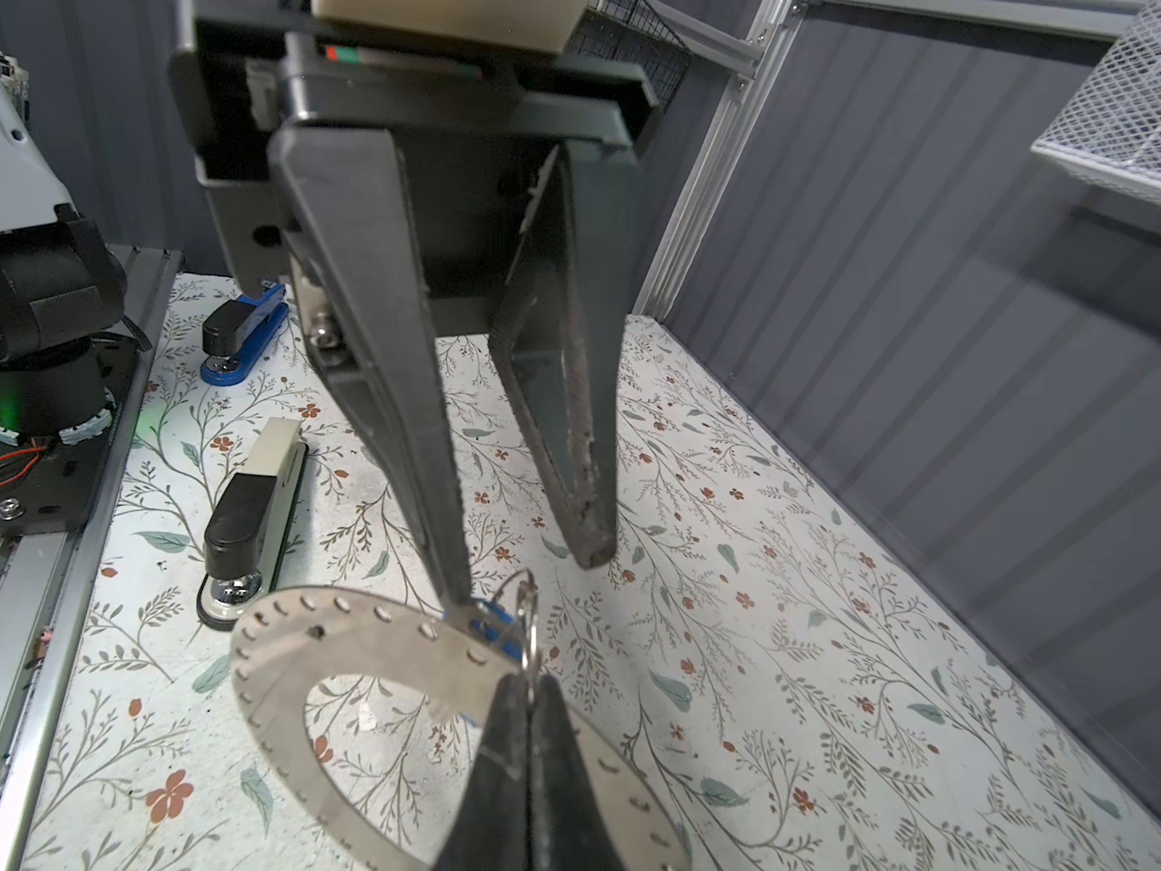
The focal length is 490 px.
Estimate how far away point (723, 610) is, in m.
0.418
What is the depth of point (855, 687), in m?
0.397
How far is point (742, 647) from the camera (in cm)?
39.5
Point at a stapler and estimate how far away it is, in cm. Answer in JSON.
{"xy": [248, 528], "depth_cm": 28.5}
